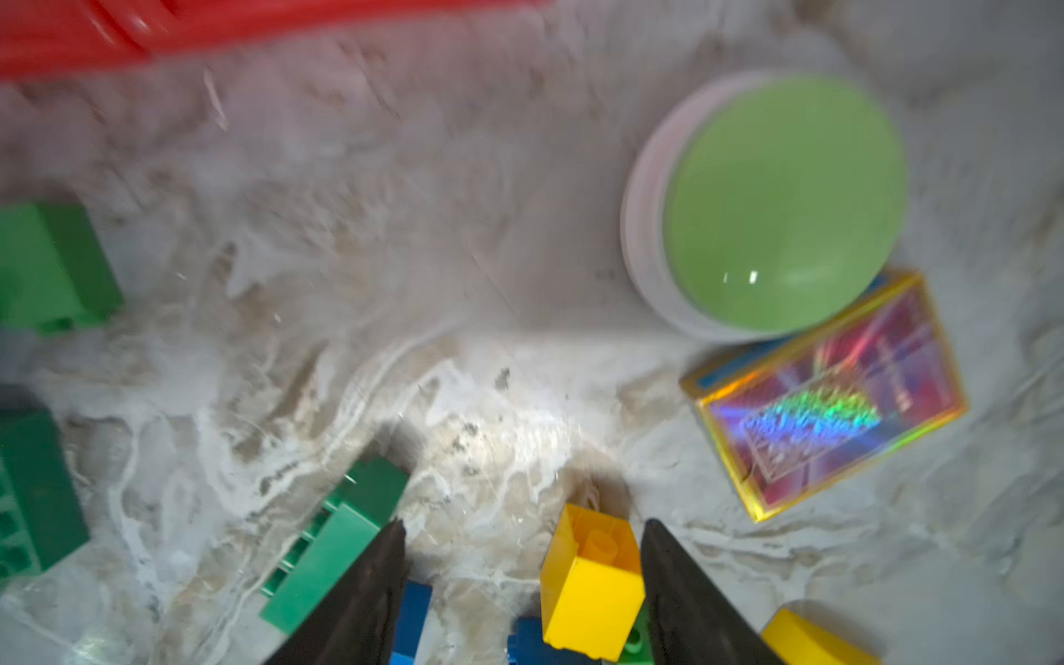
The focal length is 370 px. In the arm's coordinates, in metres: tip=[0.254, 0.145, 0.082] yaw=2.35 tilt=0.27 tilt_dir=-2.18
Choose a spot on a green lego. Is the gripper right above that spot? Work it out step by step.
Green lego: pixel (356, 511)
Spot straight below the gripper: (528, 419)
Gap right in the image ~ -0.062 m
Gap up in the image ~ -0.020 m
Image right, in the arm's axes = (cos(yaw), sin(yaw)) = (cos(2.35), sin(2.35)) = (-0.703, 0.711)
Image up, in the arm's axes = (-sin(yaw), cos(yaw)) = (-0.711, -0.703)
Move = gap right * image right + gap up * image up = -0.062 * (-0.703, 0.711) + (-0.020) * (-0.711, -0.703) = (0.058, -0.030) m
New position = tip + move = (0.254, 0.145) + (0.058, -0.030) = (0.312, 0.115) m
Distance to move = sqrt(0.058**2 + (-0.030)**2) = 0.065 m
Lined up (within 0.02 m)? 0.065 >= 0.02, so no
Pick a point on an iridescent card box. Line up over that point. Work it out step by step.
Iridescent card box: pixel (814, 403)
Spot straight below the gripper: (528, 419)
Gap right in the image ~ 0.109 m
Gap up in the image ~ 0.015 m
Image right, in the arm's axes = (cos(yaw), sin(yaw)) = (cos(2.35), sin(2.35)) = (-0.703, 0.711)
Image up, in the arm's axes = (-sin(yaw), cos(yaw)) = (-0.711, -0.703)
Move = gap right * image right + gap up * image up = 0.109 * (-0.703, 0.711) + 0.015 * (-0.711, -0.703) = (-0.087, 0.067) m
New position = tip + move = (0.254, 0.145) + (-0.087, 0.067) = (0.167, 0.212) m
Distance to move = sqrt((-0.087)**2 + 0.067**2) = 0.110 m
Lined up already (within 0.02 m)? 0.110 >= 0.02, so no
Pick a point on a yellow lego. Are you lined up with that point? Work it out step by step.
Yellow lego: pixel (593, 594)
Spot straight below the gripper: (528, 419)
Gap right in the image ~ 0.026 m
Gap up in the image ~ -0.054 m
Image right, in the arm's axes = (cos(yaw), sin(yaw)) = (cos(2.35), sin(2.35)) = (-0.703, 0.711)
Image up, in the arm's axes = (-sin(yaw), cos(yaw)) = (-0.711, -0.703)
Move = gap right * image right + gap up * image up = 0.026 * (-0.703, 0.711) + (-0.054) * (-0.711, -0.703) = (0.020, 0.056) m
New position = tip + move = (0.254, 0.145) + (0.020, 0.056) = (0.274, 0.201) m
Distance to move = sqrt(0.020**2 + 0.056**2) = 0.059 m
Lined up (within 0.02 m)? 0.059 >= 0.02, so no
